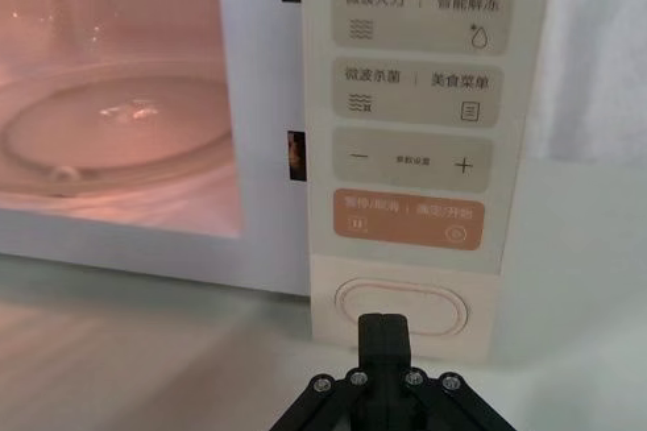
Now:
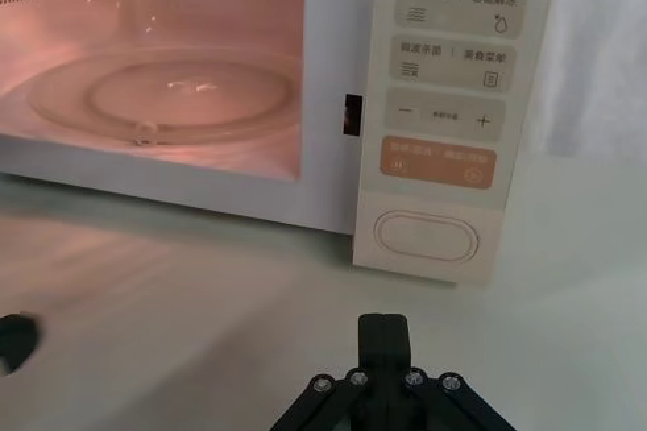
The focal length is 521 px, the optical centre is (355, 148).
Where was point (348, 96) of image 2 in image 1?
[290, 133]
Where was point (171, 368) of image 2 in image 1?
out of view
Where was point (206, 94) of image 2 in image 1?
[145, 121]
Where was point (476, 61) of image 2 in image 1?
[448, 88]
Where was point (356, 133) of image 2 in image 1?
[304, 180]
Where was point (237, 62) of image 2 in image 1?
[190, 76]
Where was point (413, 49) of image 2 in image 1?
[361, 76]
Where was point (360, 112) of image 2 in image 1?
[305, 155]
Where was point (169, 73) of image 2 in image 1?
[107, 95]
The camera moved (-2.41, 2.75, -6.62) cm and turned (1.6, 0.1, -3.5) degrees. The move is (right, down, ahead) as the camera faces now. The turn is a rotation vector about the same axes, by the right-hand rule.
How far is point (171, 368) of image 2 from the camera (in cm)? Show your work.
In image 1: out of view, so can't triangulate
Depth ≈ 24.9 cm
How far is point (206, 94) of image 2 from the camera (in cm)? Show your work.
In image 1: (145, 121)
Lens distortion: small
With the camera's turn undone = (145, 121) rotated by (-1.6, -0.1, 3.5) degrees = (146, 123)
Shift in x = 146 − 206 = -60 px
Pixels from centre = 146 − 355 = -209 px
Depth = (focal length × move right − pixels from centre × move ahead) / shift = (521 × (-2.41) − (-209) × (-6.62)) / (-60) = (-1255.61 − 1383.58) / (-60) = -2639.19 / (-60) = 44.0 cm
